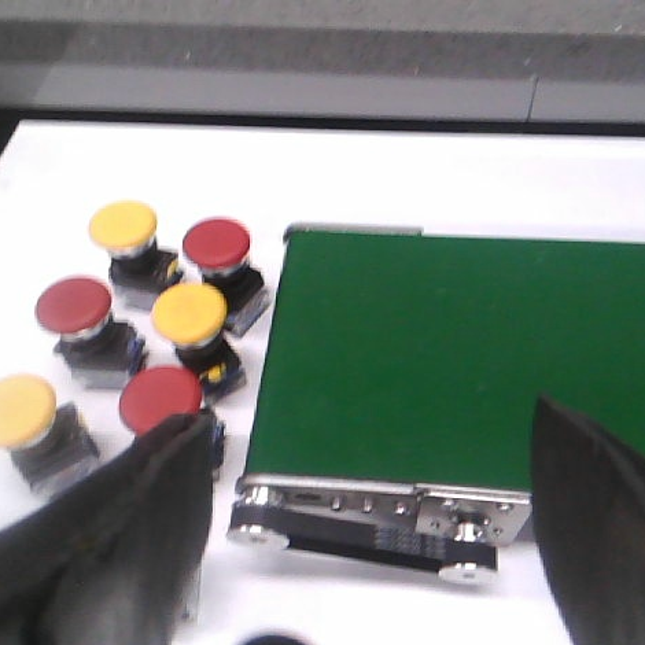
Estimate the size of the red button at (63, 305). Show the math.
True size: about 3.8 cm
Edge pixels: (36, 305), (110, 305)
Size in pixels = 110 - 36 = 74 px
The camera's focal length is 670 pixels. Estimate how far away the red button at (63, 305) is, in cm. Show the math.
Depth = focal length * true size / size in pixels = 670 * 3.8 / 74 = 34.4 cm
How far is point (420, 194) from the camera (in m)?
0.50
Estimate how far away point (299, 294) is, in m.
0.36
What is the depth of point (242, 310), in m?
0.41
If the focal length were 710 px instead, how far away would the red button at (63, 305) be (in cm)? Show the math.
Depth = focal length * true size / size in pixels = 710 * 3.8 / 74 = 36.5 cm
